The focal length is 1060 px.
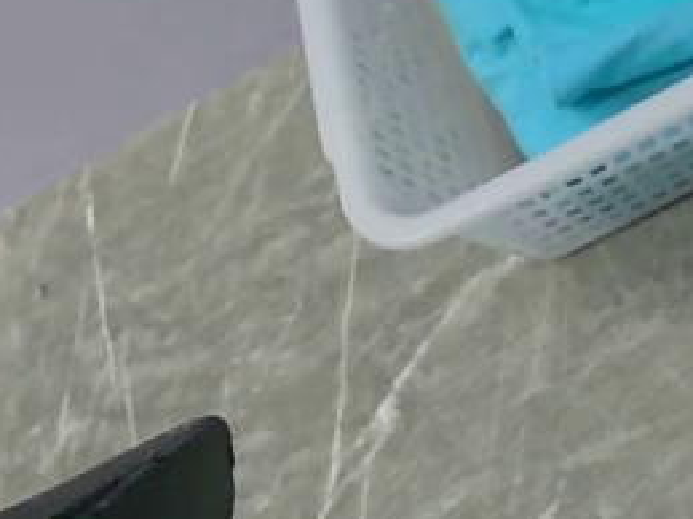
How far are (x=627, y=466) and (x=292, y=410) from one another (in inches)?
7.31

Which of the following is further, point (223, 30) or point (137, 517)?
point (223, 30)

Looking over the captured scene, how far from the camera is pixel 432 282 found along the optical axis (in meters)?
0.520

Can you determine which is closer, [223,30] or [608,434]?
[608,434]

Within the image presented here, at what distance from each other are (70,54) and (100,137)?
0.222ft

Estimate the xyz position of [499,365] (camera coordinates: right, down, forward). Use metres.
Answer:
(0.069, 0.048, 0.474)

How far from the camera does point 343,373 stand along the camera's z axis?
52.8 centimetres

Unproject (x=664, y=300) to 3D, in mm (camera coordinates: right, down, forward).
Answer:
(136, 18, 437)

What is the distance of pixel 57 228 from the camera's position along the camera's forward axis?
2.396 feet

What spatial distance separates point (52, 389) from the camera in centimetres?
65.8

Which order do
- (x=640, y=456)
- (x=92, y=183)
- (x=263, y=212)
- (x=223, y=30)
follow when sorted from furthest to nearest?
(x=92, y=183)
(x=223, y=30)
(x=263, y=212)
(x=640, y=456)

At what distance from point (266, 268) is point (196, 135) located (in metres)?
0.133

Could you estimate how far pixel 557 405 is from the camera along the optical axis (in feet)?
1.461

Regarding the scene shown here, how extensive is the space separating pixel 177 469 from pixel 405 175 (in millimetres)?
312

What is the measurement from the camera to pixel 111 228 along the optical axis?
69.6cm

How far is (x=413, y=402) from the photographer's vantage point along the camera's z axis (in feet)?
1.620

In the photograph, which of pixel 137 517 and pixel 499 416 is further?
pixel 499 416

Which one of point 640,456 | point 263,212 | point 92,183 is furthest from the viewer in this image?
point 92,183

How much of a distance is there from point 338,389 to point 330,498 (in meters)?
0.055

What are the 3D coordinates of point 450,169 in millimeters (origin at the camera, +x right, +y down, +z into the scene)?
(46, -39, 461)

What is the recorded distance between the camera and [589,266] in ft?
1.535

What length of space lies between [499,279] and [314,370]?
0.354 ft

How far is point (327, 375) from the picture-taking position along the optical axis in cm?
53.3
